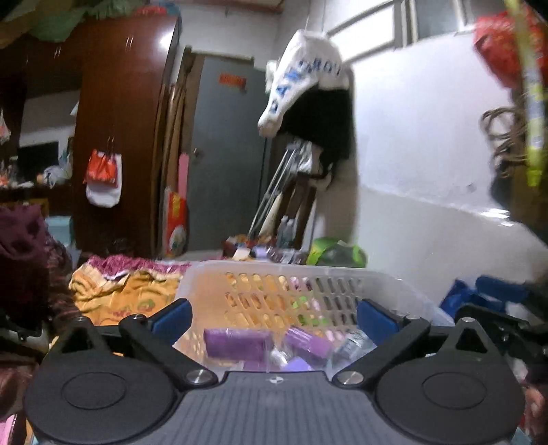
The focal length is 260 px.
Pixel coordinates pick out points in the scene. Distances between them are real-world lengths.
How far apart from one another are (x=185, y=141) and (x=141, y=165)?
22.78 inches

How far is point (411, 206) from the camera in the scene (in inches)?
33.35

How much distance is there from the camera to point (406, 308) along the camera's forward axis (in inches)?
11.73

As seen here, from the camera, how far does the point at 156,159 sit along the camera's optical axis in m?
1.968

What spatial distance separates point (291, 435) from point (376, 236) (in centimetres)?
108.4

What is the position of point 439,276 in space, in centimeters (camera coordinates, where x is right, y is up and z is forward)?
(55.2, -11.0, 72.3)

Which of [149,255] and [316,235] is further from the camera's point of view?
[149,255]

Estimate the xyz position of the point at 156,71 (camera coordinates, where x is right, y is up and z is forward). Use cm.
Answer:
(-98.8, 143.9, 160.5)

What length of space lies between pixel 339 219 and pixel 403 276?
0.509 metres

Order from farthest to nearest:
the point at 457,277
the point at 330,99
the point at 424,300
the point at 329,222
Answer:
the point at 329,222 > the point at 330,99 > the point at 457,277 > the point at 424,300

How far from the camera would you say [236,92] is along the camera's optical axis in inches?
84.92

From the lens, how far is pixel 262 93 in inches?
88.53

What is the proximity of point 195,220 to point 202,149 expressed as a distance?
701 millimetres

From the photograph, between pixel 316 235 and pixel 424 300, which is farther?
pixel 316 235

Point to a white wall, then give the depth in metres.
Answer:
[427, 205], 0.773 metres

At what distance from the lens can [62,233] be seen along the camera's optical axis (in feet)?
5.319

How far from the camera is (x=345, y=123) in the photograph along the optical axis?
113.3 cm

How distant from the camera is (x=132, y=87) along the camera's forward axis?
1.580m

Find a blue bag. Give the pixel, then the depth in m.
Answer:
(476, 295), 0.561 m

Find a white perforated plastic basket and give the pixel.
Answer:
(284, 270)
